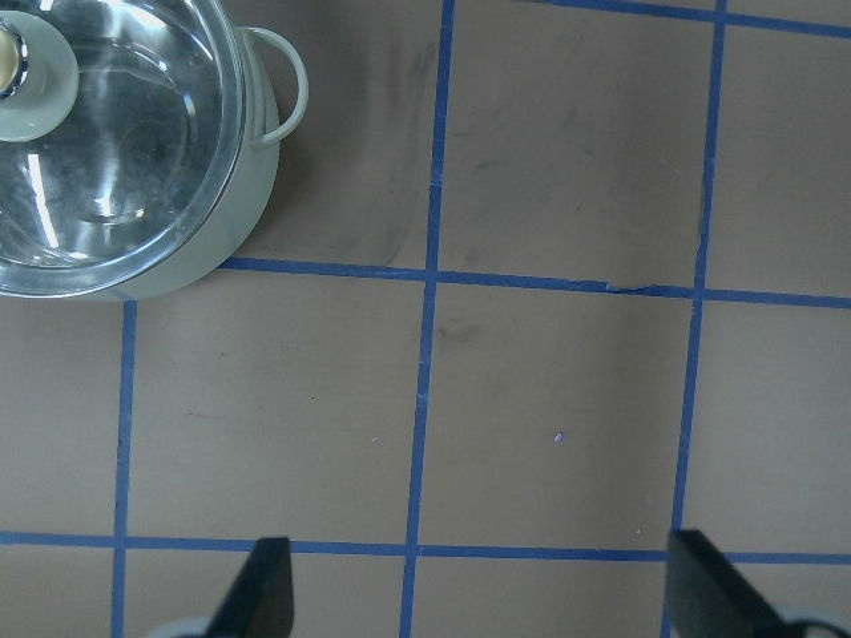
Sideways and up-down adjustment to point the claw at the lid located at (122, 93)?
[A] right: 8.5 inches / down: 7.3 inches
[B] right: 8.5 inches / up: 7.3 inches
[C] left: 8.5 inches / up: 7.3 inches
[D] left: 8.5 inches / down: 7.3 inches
[C] left: 8.5 inches / up: 7.3 inches
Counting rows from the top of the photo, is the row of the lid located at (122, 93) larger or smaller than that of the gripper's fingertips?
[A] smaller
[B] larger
[A] smaller
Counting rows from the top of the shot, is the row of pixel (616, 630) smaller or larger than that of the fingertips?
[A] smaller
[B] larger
[B] larger
